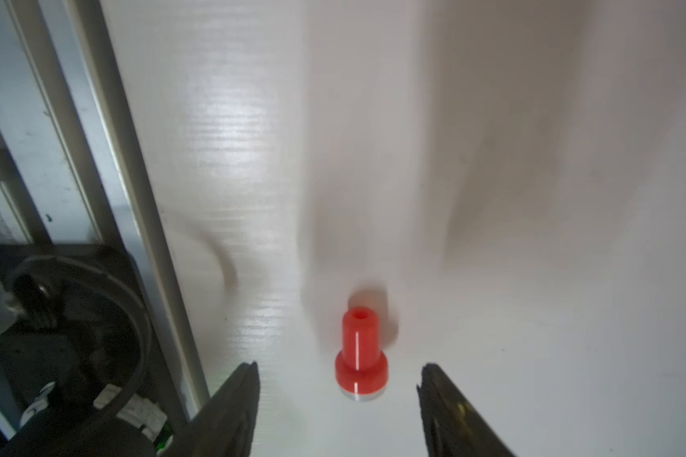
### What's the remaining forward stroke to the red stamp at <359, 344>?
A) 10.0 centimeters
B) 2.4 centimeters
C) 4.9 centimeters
B) 2.4 centimeters

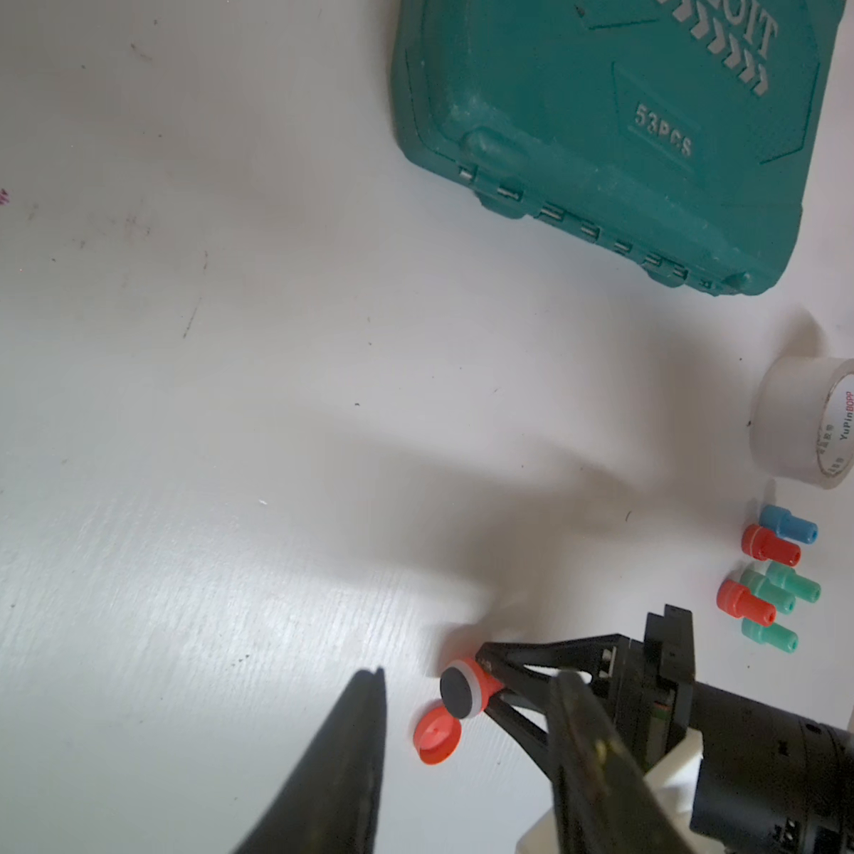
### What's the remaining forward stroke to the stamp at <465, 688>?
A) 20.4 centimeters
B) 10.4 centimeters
B) 10.4 centimeters

